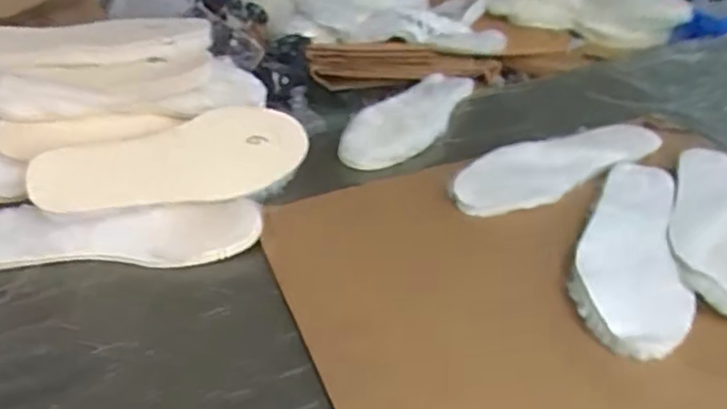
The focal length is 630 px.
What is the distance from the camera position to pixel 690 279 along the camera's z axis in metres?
0.540

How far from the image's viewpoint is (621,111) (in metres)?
0.821

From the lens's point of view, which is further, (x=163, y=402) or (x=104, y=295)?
(x=104, y=295)

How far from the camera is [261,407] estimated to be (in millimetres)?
475

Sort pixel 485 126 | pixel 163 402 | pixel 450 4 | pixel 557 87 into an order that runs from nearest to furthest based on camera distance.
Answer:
pixel 163 402 < pixel 485 126 < pixel 557 87 < pixel 450 4

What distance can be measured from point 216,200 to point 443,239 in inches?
9.10

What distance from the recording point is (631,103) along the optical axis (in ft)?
2.750

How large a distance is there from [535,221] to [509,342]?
5.74 inches

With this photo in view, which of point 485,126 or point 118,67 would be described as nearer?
point 118,67

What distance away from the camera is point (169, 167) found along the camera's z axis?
2.075 ft

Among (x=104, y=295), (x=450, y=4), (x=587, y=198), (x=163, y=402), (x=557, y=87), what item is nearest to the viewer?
(x=163, y=402)

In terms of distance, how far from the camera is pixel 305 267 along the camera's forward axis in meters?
0.575

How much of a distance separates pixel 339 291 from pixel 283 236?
0.300ft

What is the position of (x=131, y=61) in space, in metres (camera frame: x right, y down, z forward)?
(-0.243, -0.150, 0.664)

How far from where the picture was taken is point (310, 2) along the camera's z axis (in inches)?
37.11

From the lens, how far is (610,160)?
698mm

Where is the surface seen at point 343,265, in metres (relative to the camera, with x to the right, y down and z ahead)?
(-0.018, 0.055, 0.572)

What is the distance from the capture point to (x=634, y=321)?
0.504 m

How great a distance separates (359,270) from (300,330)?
0.075 m

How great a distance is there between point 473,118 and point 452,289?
0.316 metres

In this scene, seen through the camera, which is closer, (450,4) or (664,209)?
(664,209)

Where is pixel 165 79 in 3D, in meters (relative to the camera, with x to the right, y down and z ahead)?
(-0.207, -0.131, 0.665)

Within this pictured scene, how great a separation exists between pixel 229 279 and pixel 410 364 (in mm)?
190
